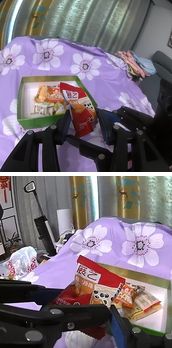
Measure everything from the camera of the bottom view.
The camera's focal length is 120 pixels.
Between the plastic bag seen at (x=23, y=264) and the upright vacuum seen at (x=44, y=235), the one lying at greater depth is the upright vacuum.
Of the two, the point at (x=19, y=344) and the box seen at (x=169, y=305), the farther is the box seen at (x=169, y=305).
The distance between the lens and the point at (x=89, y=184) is 95 centimetres.
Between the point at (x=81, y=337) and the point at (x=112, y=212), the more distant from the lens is the point at (x=112, y=212).
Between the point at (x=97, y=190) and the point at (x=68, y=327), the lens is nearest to the point at (x=68, y=327).
